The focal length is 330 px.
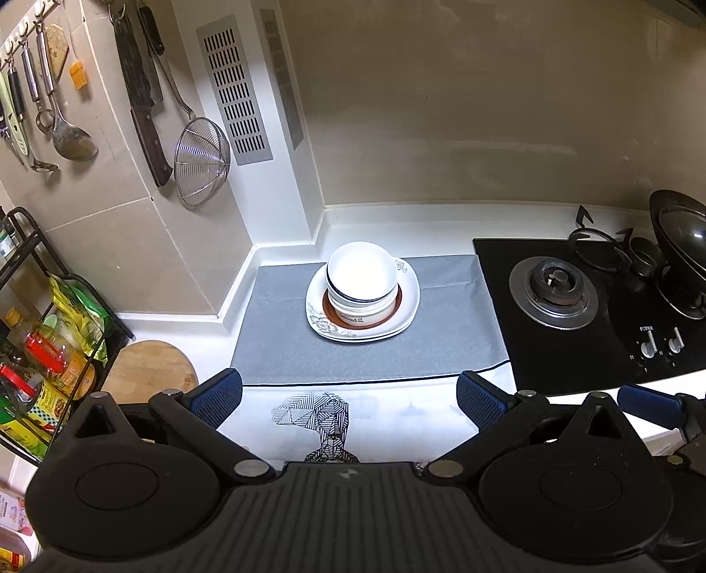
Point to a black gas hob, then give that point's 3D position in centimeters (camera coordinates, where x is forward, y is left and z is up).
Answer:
[573, 308], at (54.7, -43.7, -2.1)

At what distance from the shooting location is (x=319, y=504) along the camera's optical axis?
52 mm

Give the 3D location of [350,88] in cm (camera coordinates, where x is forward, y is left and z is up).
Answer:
(60.4, 0.1, 44.1)

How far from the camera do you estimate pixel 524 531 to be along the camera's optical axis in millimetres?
41

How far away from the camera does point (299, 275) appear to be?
0.721 metres

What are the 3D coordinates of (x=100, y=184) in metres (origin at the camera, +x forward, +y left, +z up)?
(0.396, 0.397, 0.182)

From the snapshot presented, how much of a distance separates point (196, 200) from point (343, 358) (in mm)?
374

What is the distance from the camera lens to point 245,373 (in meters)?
0.570

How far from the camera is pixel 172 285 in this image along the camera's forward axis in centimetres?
56.1

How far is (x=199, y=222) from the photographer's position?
1.792 ft

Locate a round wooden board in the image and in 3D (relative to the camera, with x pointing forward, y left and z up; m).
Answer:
(149, 370), at (0.592, 0.417, -0.150)

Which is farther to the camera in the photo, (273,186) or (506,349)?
(273,186)

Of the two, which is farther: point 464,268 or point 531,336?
point 464,268

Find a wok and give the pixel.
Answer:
[680, 246]

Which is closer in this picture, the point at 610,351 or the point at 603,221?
the point at 610,351

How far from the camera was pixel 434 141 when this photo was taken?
2.202 ft

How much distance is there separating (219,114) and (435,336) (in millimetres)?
575

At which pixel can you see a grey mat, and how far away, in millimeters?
(441, 347), 554 millimeters

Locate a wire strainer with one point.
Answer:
(201, 160)

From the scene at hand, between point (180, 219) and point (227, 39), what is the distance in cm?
33.1

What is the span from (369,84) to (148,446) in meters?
0.721

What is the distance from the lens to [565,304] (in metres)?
0.547
